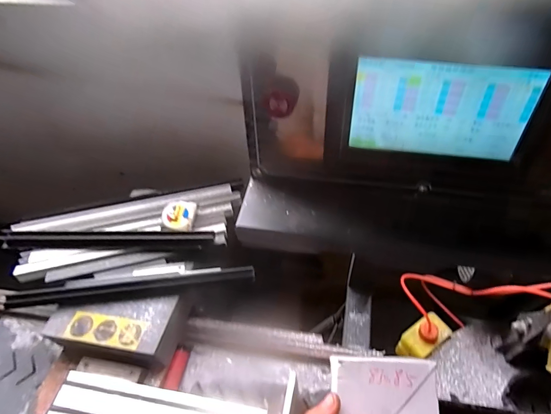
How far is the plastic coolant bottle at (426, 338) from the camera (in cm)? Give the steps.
Opposite edges: (397, 355), (439, 317)
Real size ~ 12.1 cm
Size in the image = sqrt((439 - 397)**2 + (355 - 317)**2) = 57 px
Focal length ~ 360 px
Depth = focal length * real size / size in the image = 360 * 12.1 / 57 = 76.4 cm
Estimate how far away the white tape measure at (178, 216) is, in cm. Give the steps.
Opposite edges: (161, 214), (196, 214)
Real size ~ 7.6 cm
Size in the image = 196 - 161 = 35 px
Depth = focal length * real size / size in the image = 360 * 7.6 / 35 = 78.2 cm
